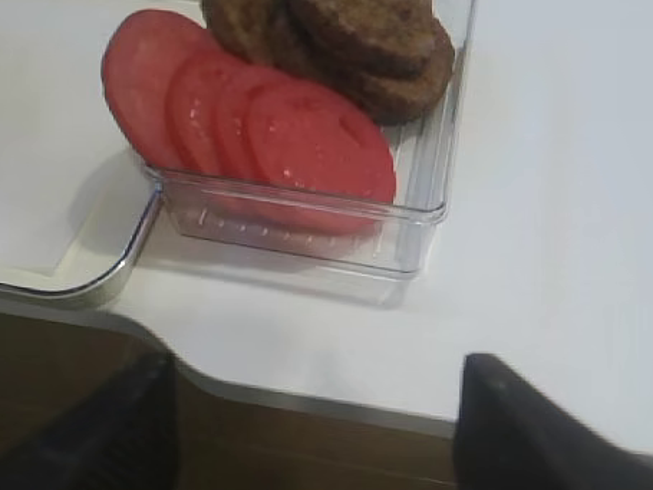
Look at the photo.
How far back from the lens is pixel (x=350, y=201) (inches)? The camera is 11.4in from pixel (x=350, y=201).
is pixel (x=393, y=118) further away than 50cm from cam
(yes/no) No
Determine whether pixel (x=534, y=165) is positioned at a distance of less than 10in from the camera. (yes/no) No
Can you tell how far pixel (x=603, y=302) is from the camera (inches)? That's 12.8in.
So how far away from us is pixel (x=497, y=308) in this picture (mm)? 321mm.
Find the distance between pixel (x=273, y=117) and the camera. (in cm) 32.5cm, roughly.
